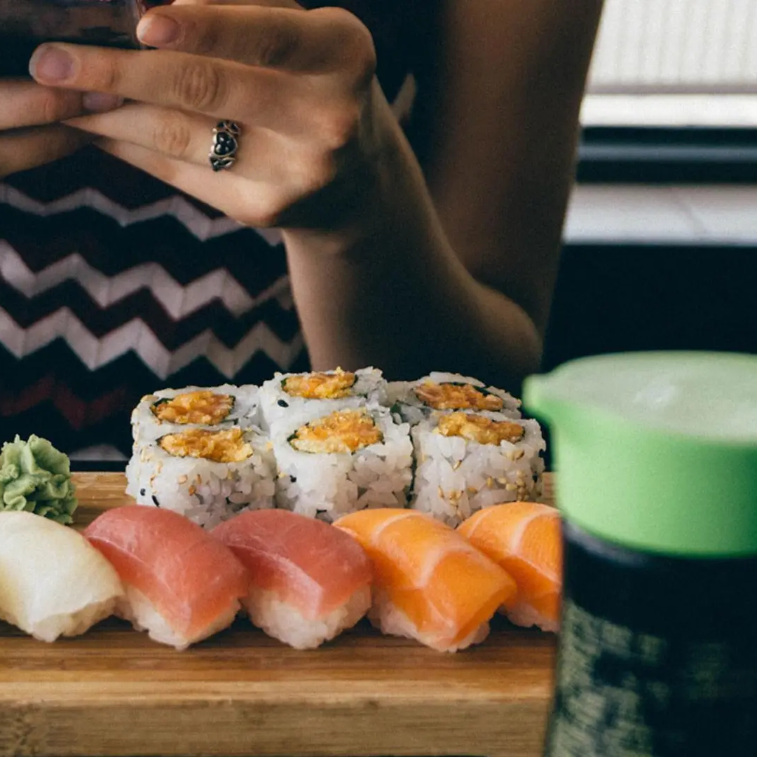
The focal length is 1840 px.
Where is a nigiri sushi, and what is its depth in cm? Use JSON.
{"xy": [427, 578], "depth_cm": 57.5}
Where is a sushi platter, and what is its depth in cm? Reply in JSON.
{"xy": [67, 688], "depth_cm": 55.1}
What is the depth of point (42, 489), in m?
0.65
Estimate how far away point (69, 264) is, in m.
0.80
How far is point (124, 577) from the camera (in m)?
0.59
